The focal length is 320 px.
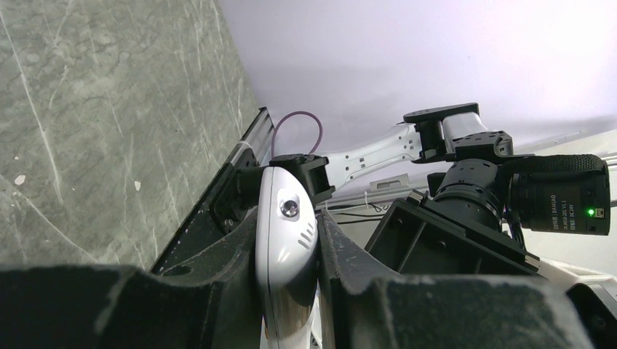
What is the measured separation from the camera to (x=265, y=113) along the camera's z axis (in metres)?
0.744

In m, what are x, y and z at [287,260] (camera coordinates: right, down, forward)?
(-0.006, 0.025, 0.093)

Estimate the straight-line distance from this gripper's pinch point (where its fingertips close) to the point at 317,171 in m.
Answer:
0.322

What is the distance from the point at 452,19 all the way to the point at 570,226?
1.724 ft

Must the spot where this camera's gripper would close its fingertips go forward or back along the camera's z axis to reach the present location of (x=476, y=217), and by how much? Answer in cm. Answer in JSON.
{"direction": "forward", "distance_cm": 7.5}

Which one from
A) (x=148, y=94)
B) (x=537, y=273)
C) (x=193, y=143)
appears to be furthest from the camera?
(x=193, y=143)

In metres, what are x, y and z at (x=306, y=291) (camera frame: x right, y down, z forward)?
(0.000, 0.037, 0.102)

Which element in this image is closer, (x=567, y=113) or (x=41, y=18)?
(x=41, y=18)

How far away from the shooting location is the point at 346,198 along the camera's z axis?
84.6cm

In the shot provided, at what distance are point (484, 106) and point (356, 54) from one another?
0.327m

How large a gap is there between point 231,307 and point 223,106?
512 mm

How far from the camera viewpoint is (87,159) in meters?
0.270

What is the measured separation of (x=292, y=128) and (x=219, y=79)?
0.864 ft

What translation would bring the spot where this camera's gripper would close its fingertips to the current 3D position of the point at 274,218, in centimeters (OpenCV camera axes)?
(-0.4, -0.4, -5.0)

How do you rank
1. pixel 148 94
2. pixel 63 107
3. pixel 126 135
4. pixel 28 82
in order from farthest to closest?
1. pixel 148 94
2. pixel 126 135
3. pixel 63 107
4. pixel 28 82

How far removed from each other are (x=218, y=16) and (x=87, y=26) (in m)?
0.343

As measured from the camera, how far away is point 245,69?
69.9 cm

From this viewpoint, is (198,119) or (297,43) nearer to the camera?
(198,119)

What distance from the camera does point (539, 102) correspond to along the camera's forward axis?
70.8 centimetres

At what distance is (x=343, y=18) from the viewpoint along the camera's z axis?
0.627m

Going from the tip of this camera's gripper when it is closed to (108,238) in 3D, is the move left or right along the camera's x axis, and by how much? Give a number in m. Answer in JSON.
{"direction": "left", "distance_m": 0.170}

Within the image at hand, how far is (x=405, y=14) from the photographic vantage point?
0.614 metres

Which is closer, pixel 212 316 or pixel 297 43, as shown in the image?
pixel 212 316

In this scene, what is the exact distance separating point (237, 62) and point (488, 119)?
0.593 metres

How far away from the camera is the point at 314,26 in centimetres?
63.9

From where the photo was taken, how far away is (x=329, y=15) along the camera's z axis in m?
0.627

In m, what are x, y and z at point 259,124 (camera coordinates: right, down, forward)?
(-0.106, -0.114, 0.690)
